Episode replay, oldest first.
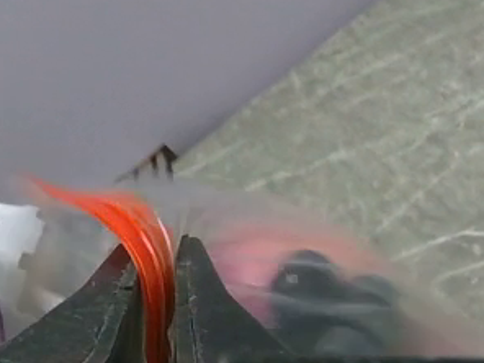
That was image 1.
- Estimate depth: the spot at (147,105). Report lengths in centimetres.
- 76.2 centimetres.
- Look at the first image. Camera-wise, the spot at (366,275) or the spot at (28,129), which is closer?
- The spot at (366,275).
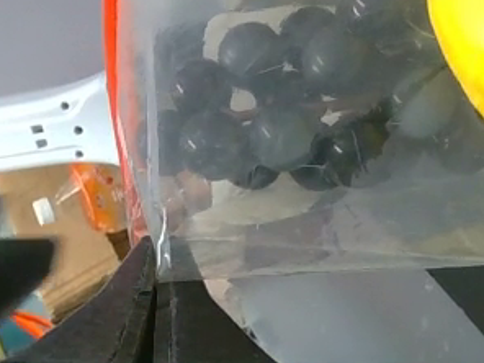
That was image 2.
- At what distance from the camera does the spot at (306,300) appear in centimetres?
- 64.9 centimetres.
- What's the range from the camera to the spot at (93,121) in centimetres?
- 40.3 centimetres.
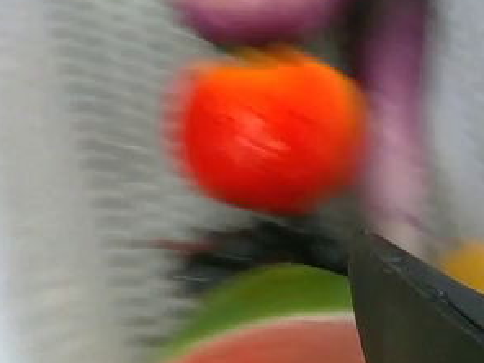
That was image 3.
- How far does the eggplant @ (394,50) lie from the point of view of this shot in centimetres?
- 29.0 centimetres.
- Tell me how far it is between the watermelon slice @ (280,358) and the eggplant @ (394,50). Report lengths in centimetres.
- 14.5 centimetres.
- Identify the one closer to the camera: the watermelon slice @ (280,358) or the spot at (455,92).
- The watermelon slice @ (280,358).
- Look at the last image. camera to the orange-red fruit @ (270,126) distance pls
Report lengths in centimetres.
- 25.7 centimetres.
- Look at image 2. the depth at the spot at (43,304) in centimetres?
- 79.5 centimetres.
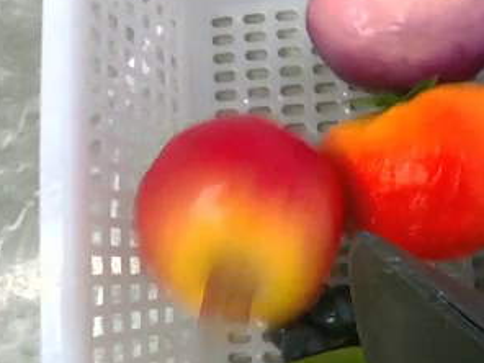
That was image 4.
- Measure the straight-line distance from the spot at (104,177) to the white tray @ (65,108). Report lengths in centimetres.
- 3.4 centimetres.
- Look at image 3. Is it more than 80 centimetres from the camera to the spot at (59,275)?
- No.
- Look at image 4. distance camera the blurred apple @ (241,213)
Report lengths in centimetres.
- 20.7 centimetres.
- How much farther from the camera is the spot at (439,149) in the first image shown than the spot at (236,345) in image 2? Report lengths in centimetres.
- 43.0 centimetres.
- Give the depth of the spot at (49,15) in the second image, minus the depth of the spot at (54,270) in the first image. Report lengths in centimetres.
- 20.4 centimetres.
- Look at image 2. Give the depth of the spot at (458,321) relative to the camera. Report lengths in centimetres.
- 43.9 centimetres.
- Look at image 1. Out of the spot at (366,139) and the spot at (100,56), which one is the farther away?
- The spot at (100,56).
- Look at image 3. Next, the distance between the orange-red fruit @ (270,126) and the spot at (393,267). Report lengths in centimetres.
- 14.1 centimetres.
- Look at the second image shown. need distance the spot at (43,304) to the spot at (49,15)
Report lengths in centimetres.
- 35.9 centimetres.
